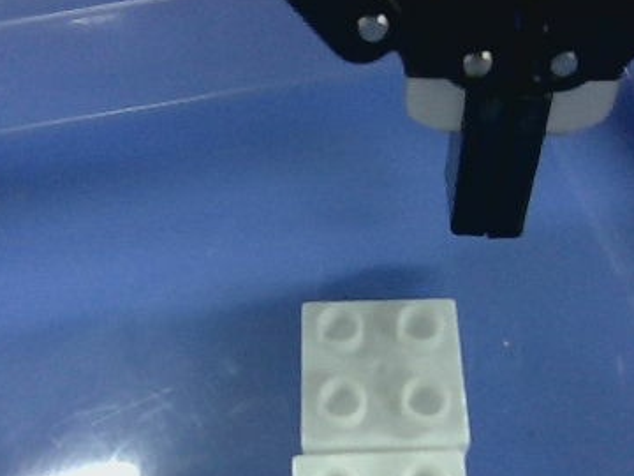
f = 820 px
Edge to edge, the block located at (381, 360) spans 0.031 m.
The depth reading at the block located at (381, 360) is 0.161 m.
